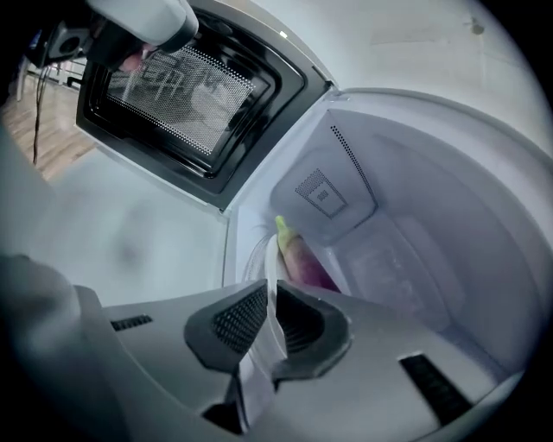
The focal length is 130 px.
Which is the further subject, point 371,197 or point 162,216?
point 371,197

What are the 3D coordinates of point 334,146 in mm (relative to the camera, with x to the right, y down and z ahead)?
(79, -93, 150)

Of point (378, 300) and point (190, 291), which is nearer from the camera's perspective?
point (190, 291)

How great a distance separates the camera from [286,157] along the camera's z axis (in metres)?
0.156

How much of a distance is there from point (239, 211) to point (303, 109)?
15.8cm

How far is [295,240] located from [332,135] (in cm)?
13.5

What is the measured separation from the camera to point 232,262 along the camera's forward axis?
142 mm

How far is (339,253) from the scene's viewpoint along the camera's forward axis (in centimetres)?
31.0

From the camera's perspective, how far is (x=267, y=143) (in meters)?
0.149

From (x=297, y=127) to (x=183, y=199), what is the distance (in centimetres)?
19.8

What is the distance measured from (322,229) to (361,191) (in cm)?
12.7

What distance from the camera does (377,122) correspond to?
0.225ft

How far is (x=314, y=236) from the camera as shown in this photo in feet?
1.017

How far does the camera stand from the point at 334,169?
195 millimetres

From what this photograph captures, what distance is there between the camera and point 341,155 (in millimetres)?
164

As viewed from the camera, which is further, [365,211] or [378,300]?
[365,211]

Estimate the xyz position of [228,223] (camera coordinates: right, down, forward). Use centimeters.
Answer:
(-7.9, 1.1, 21.9)

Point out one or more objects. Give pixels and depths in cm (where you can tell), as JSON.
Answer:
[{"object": "white plate", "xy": [262, 255]}, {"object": "eggplant", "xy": [302, 259], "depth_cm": 13.7}]
